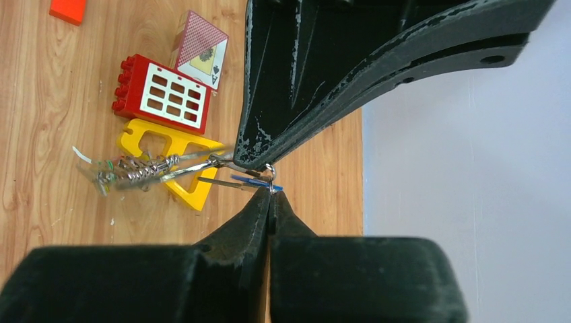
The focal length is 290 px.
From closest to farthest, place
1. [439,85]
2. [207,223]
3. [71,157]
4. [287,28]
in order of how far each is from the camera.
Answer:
[287,28], [71,157], [207,223], [439,85]

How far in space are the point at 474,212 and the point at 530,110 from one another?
0.216 m

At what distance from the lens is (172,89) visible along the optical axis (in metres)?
0.330

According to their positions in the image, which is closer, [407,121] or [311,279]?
[311,279]

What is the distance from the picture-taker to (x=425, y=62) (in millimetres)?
108

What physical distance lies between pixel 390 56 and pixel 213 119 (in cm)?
34.0

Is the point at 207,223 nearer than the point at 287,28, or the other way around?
the point at 287,28

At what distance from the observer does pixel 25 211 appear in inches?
10.08

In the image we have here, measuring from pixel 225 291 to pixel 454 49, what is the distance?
110mm

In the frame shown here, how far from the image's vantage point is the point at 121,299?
3.0 cm

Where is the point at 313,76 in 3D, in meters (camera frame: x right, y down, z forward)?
(0.012, -0.034, 0.116)

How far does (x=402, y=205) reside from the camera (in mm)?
667

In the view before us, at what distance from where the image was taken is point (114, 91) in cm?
31.4

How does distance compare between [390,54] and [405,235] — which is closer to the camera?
[390,54]

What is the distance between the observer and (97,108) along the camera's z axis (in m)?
0.302

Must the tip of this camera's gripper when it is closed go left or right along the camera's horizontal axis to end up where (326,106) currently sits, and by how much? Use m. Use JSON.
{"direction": "right", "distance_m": 0.023}

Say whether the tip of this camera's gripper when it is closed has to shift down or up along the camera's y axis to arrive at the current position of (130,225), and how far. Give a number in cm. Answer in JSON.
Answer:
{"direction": "down", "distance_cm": 5.5}

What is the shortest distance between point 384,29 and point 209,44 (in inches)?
13.04

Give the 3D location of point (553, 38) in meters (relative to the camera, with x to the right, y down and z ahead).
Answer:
(0.488, -0.220, 0.518)

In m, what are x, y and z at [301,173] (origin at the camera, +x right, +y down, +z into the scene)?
(0.035, 0.027, 0.547)

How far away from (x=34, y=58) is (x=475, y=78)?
2.346 feet

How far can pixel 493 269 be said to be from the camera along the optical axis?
0.545 metres

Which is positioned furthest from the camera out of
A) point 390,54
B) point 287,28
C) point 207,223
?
point 207,223

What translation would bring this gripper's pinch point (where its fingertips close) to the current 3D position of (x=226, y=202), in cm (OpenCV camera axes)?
(-7.5, 4.3, 27.0)

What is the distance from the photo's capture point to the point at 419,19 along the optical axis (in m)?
0.092

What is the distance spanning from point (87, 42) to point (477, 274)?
0.730 metres

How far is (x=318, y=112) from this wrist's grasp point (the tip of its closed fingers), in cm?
5.5
